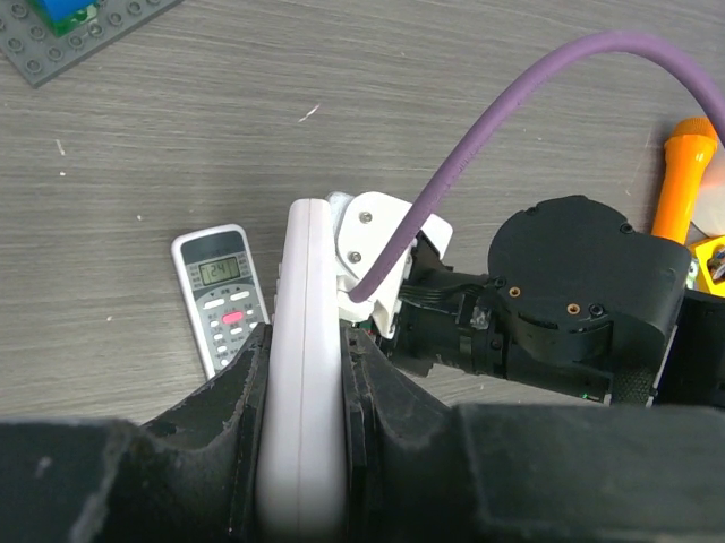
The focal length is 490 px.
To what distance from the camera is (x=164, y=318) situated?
0.338m

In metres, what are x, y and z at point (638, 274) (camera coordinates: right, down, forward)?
(0.098, 0.001, 0.183)

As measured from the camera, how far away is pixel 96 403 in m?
0.315

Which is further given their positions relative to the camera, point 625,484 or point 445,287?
point 445,287

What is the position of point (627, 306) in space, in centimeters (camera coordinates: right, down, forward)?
(9.2, 1.2, 17.9)

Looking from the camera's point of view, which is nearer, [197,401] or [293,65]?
[197,401]

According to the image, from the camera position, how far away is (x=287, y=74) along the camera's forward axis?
1.280ft

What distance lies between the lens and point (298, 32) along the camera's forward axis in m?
0.396

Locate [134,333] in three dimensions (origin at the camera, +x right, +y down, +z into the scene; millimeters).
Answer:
(-159, 43, 328)

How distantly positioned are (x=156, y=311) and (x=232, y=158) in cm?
12.7

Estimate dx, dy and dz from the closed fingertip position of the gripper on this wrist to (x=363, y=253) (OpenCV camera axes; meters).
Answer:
(0.015, -0.027, 0.078)

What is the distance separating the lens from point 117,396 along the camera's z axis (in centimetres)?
32.1

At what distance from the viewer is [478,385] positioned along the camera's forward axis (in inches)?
18.49

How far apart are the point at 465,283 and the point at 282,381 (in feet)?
0.631

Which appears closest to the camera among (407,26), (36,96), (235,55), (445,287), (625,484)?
(625,484)

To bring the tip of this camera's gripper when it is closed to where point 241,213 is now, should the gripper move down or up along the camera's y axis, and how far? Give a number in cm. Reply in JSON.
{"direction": "up", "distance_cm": 6.3}

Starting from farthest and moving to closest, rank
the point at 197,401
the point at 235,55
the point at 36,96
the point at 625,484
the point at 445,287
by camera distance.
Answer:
the point at 235,55 → the point at 36,96 → the point at 445,287 → the point at 197,401 → the point at 625,484

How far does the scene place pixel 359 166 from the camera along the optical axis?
418mm

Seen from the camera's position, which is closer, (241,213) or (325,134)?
(241,213)

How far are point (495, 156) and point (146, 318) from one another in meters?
0.355

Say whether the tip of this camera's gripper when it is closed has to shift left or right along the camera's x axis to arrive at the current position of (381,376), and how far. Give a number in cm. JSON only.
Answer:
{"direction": "right", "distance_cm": 1.9}

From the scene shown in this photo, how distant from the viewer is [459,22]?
477 millimetres

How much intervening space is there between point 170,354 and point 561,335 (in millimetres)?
260

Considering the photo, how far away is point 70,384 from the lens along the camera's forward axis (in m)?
0.308

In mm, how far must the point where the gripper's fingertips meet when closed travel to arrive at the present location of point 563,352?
115

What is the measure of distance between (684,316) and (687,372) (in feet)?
0.093

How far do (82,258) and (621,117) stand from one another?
58.0cm
